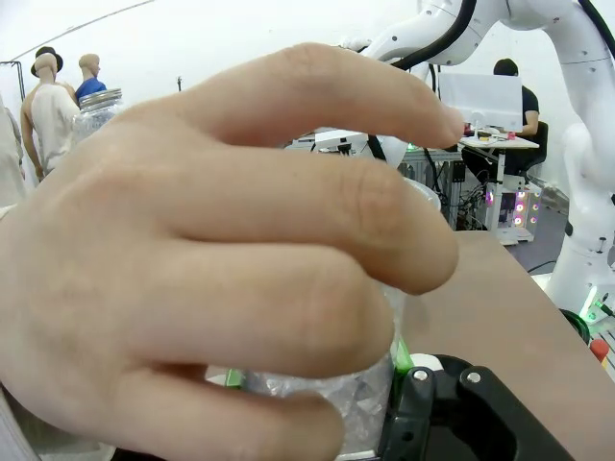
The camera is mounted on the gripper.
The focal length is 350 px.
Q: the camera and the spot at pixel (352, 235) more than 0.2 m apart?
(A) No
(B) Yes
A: A
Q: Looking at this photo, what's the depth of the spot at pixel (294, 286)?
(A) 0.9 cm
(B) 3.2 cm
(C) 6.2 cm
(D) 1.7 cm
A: C
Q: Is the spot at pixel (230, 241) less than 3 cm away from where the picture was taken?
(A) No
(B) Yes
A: A
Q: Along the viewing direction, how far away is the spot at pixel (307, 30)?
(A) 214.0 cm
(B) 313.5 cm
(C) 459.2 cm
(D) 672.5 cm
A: B
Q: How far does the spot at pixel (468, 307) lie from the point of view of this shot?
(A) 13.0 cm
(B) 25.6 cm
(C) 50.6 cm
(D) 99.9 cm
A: C
